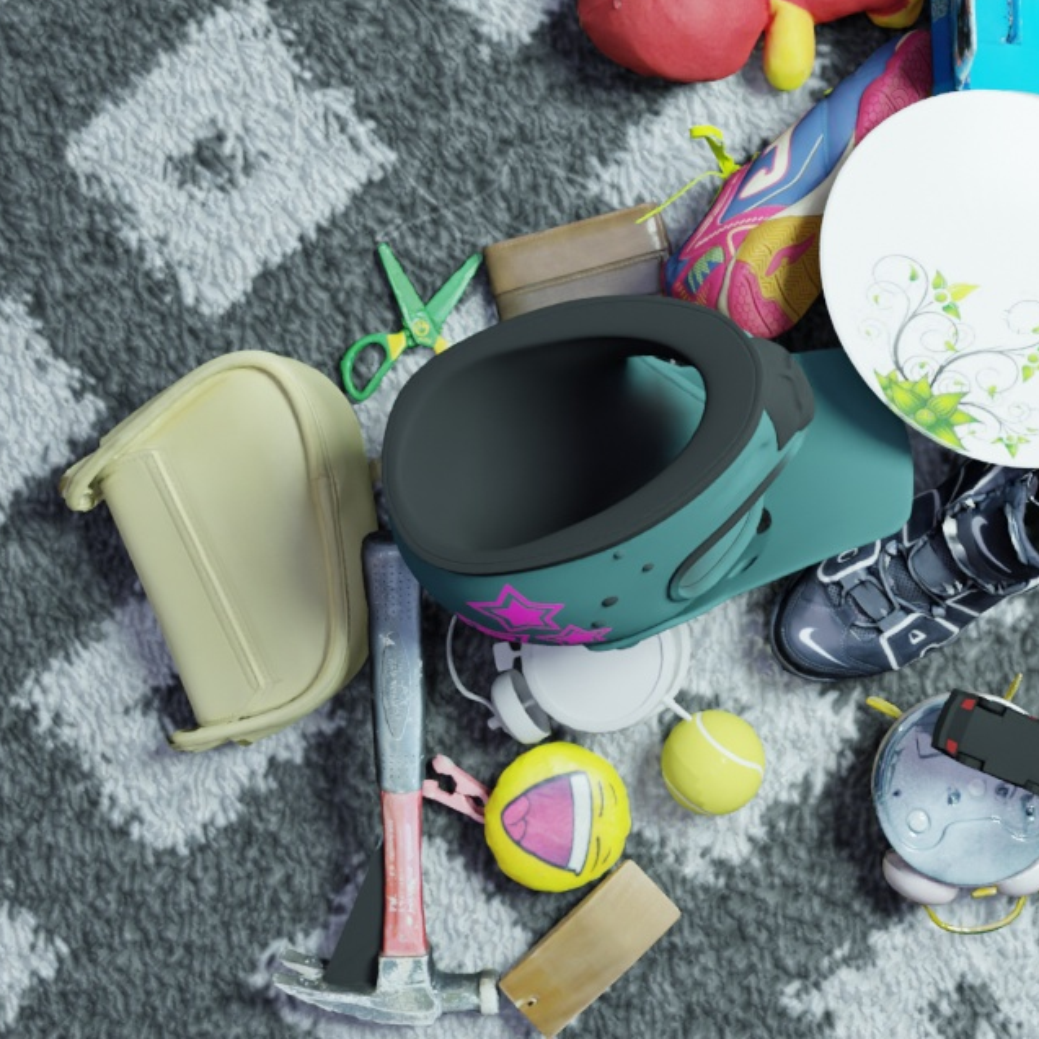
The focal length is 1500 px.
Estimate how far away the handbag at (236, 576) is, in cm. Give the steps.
Opposite edges: (175, 381), (320, 705)
Physical size ≈ 22.4 cm
Size in pixels = √((320 − 175)² + (705 − 381)²) = 355 px
Distance = focal length × physical size / size in pixels = 1500 × 22.4 / 355 = 94.6 cm
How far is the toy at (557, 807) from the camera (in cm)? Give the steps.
Opposite edges: (557, 741), (557, 892)
Physical size ≈ 9.6 cm
Size in pixels = 892 − 741 = 151 px
Distance = focal length × physical size / size in pixels = 1500 × 9.6 / 151 = 95.4 cm
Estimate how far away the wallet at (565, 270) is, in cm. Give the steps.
Opposite edges: (490, 288), (668, 243)
Physical size ≈ 11.7 cm
Size in pixels = √((668 − 490)² + (288 − 243)²) = 184 px
Distance = focal length × physical size / size in pixels = 1500 × 11.7 / 184 = 95.4 cm
